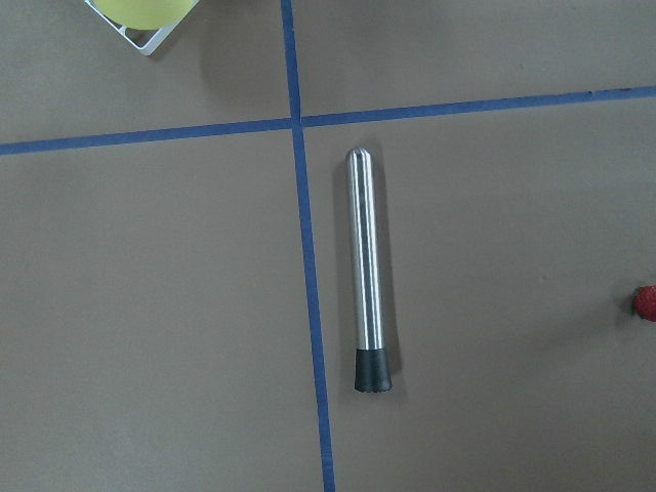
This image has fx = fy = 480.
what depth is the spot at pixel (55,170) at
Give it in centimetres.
Close to 42.4 centimetres.
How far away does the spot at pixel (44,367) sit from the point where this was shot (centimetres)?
Approximately 42.2 centimetres.
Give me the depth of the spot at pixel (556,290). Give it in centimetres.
42.3 centimetres from the camera.
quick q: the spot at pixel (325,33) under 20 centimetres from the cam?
no
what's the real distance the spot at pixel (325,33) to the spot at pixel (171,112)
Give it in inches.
I'd say 6.1 inches.
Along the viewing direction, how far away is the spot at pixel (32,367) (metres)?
About 0.421 metres from the camera.
